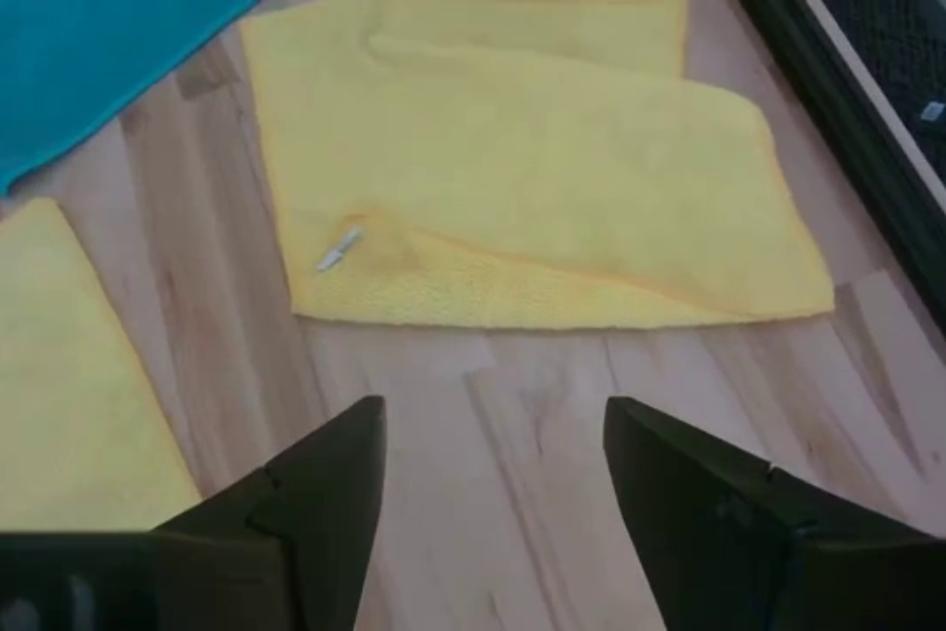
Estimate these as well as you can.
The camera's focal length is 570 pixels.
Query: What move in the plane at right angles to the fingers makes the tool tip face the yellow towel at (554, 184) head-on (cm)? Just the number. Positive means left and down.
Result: [-5.6, -1.2]
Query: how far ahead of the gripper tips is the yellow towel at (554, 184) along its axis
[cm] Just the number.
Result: 24.7
